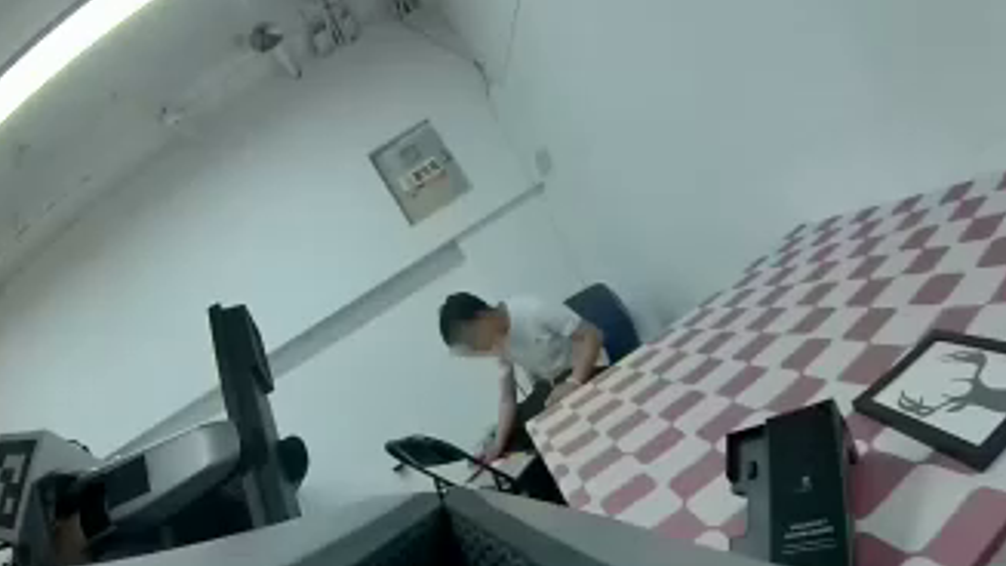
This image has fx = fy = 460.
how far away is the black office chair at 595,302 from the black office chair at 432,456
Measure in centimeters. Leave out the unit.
106.7

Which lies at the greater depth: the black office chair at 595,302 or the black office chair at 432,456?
black office chair at 595,302

